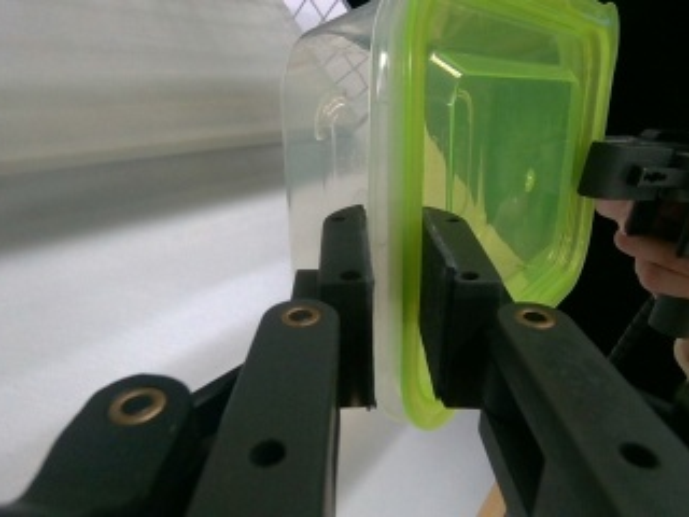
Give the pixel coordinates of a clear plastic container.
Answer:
(334,119)

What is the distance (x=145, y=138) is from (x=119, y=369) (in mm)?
130

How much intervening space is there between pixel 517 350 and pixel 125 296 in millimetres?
210

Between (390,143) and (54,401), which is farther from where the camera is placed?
(54,401)

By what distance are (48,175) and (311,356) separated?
225mm

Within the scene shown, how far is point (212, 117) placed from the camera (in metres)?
0.31

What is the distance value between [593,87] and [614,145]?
2.9 centimetres

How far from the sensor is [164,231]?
25.9 centimetres

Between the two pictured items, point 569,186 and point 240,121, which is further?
point 240,121

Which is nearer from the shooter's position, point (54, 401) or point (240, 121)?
point (54, 401)

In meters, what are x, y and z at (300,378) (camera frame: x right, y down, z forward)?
(-0.006, 0.015, 0.061)

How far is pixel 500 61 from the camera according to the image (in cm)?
17.4

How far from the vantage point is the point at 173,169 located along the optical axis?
28.1 centimetres

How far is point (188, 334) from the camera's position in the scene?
9.49 inches

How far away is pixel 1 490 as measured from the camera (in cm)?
17.0

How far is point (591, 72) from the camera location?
0.633ft

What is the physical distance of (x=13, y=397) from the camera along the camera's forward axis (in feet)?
0.60

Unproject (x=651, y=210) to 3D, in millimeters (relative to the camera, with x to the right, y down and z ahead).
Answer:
(164, -26, 242)
